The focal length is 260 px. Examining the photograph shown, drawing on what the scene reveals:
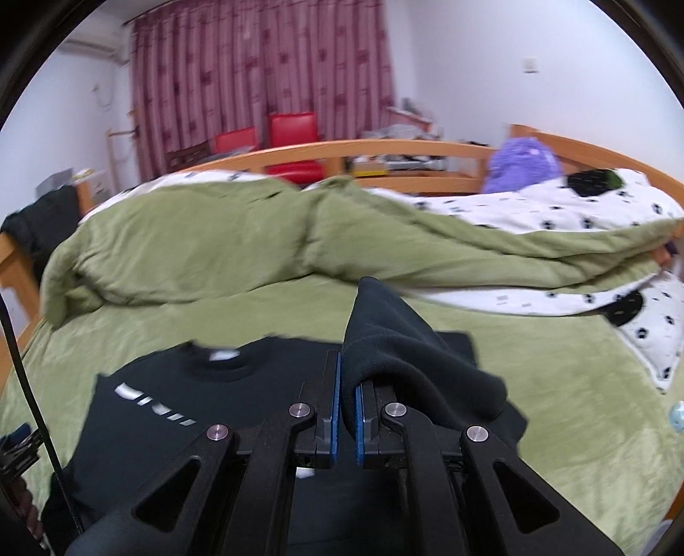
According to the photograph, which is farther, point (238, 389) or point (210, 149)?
point (210, 149)

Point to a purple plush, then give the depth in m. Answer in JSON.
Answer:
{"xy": [522, 167], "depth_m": 0.763}

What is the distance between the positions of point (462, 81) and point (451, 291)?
1.663m

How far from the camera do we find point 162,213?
0.546 metres

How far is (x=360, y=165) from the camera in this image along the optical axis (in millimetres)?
1512

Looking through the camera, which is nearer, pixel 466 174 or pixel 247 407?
pixel 247 407

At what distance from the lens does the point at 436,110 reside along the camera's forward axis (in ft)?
5.303

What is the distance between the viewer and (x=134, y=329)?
0.443 meters

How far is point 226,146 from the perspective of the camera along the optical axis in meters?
1.682

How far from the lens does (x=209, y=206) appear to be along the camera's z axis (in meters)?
0.607

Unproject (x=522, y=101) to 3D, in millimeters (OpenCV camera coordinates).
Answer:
(857, -930, 820)

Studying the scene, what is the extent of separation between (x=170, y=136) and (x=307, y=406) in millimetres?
2569

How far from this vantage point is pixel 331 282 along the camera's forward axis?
0.543 meters

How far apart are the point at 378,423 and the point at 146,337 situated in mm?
551

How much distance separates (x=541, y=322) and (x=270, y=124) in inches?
83.34

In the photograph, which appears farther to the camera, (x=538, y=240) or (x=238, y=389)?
(x=538, y=240)

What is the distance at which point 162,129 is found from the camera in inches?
61.17

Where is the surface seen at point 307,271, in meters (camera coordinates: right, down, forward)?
(-0.087, -0.043, 0.568)
